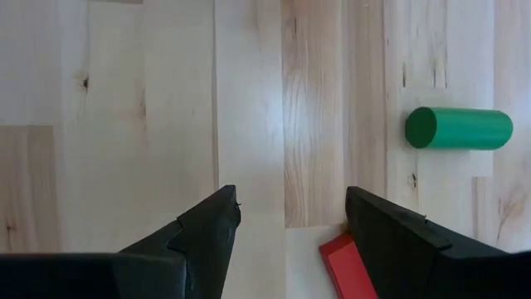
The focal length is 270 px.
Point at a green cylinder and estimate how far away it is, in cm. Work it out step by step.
Location: (441, 128)
Edges: (458, 148), (459, 109)
Size in pixels = sqrt((459 - 458)^2 + (148 - 109)^2) = 39 px
Real size ≈ 2.7 cm
Depth = focal length * real size / size in pixels = 270 * 2.7 / 39 = 18.7 cm
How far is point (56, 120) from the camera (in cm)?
15.8
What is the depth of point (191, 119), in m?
0.172
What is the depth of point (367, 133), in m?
0.195
